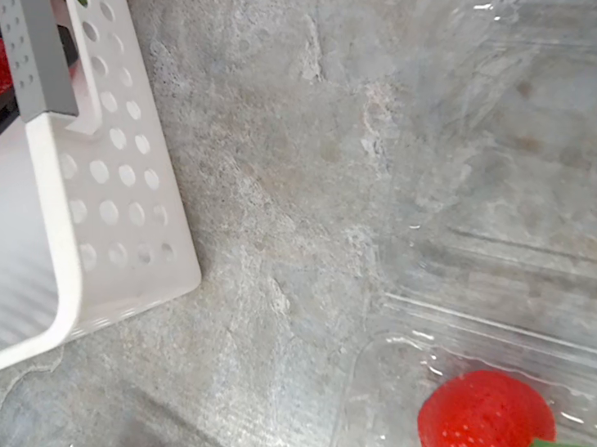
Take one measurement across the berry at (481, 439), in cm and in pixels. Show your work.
True size ≈ 3.2 cm
Edges: (419, 432), (530, 445)
Size in pixels = sqrt((530 - 419)^2 + (445 - 432)^2) = 112 px
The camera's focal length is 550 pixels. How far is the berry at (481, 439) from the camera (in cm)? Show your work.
Distance from the camera = focal length * true size / size in pixels = 550 * 3.2 / 112 = 15.7 cm
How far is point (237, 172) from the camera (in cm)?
23.7
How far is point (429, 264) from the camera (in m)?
0.20
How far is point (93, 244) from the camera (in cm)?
18.1
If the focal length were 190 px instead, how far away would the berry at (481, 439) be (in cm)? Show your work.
Distance from the camera = focal length * true size / size in pixels = 190 * 3.2 / 112 = 5.4 cm
